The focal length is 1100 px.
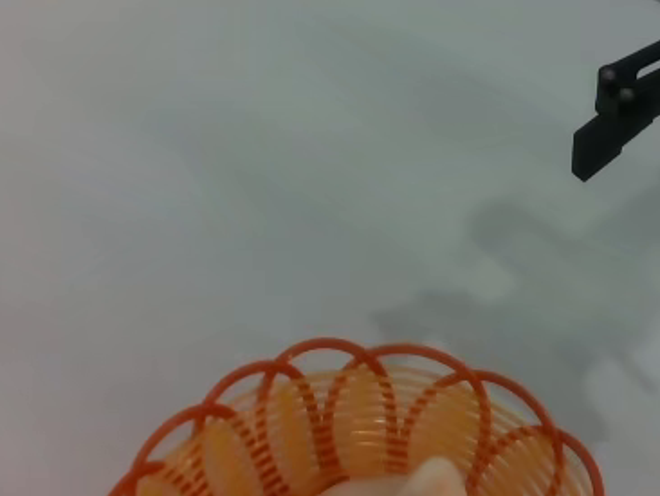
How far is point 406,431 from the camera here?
38.3 centimetres

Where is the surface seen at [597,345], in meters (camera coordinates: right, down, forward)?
(0.121, 0.044, 0.491)

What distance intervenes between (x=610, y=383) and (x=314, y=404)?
0.540 feet

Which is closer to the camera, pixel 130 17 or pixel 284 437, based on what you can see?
pixel 284 437

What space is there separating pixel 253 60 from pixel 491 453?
0.972 ft

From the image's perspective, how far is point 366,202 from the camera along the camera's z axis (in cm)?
52.6

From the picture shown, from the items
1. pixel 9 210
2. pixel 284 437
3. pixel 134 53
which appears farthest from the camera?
pixel 134 53

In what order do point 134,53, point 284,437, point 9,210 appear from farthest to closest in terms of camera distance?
point 134,53, point 9,210, point 284,437

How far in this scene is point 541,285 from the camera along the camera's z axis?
0.515m

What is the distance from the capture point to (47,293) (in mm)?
421

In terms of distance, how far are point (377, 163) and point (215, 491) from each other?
0.832 feet

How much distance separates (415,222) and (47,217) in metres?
0.170

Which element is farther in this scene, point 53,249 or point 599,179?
point 599,179

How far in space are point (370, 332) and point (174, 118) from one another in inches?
6.20

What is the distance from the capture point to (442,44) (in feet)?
2.245

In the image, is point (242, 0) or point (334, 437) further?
point (242, 0)

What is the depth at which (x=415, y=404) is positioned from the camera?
386mm

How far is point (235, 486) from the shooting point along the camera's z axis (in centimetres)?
34.5

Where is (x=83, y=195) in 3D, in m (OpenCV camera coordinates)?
(-0.103, -0.022, 0.470)

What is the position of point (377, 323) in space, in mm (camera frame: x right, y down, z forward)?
(20, 32, 460)

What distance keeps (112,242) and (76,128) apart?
0.079m

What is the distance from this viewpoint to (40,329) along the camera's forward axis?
1.330 feet

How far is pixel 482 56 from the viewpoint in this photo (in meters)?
0.687
